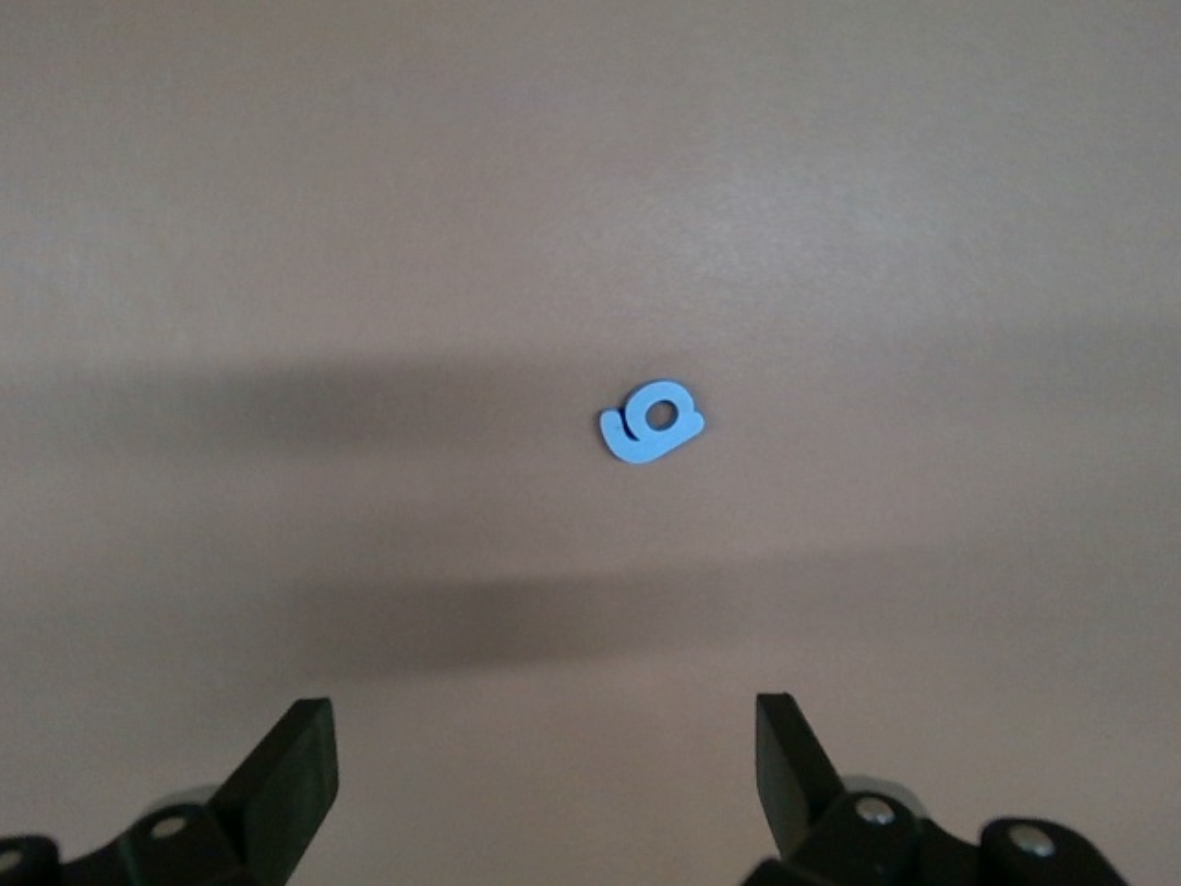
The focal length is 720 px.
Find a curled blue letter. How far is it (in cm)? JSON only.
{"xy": [633, 442], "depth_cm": 24.7}
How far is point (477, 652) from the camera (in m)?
0.266
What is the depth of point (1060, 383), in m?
0.257
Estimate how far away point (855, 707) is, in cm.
27.6
